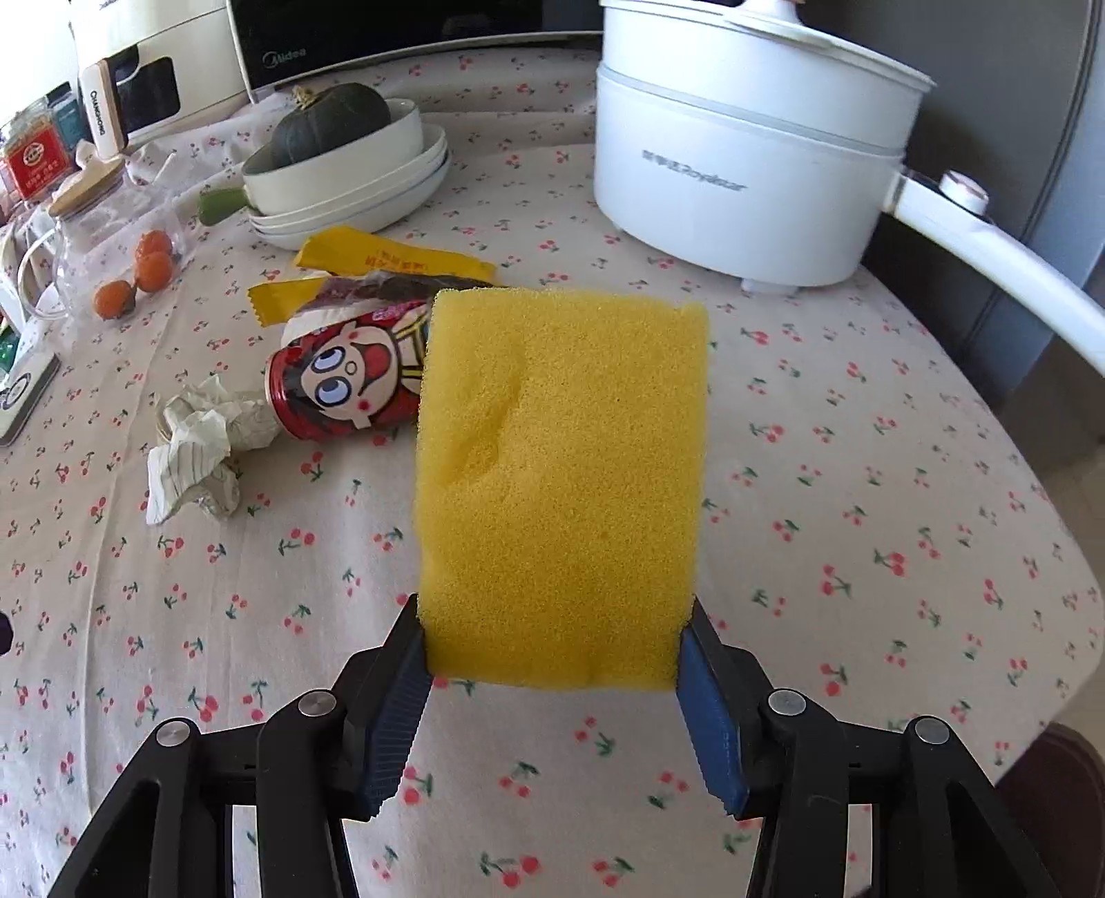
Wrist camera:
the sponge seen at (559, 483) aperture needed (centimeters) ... 6.3
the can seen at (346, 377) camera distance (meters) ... 0.176
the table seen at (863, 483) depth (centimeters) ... 18.1
